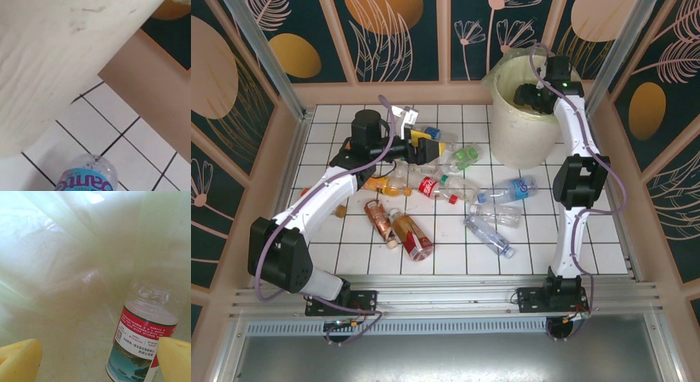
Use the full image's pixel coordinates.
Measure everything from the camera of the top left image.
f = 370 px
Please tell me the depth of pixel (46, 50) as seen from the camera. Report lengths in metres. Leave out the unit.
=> 0.331
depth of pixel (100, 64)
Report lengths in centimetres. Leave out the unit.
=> 40.0
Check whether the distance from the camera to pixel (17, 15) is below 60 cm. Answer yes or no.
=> yes
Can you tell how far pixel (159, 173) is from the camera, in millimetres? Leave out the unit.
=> 635
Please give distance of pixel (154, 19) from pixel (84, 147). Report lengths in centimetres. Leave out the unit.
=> 30.8
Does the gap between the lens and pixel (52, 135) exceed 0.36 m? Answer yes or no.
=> yes
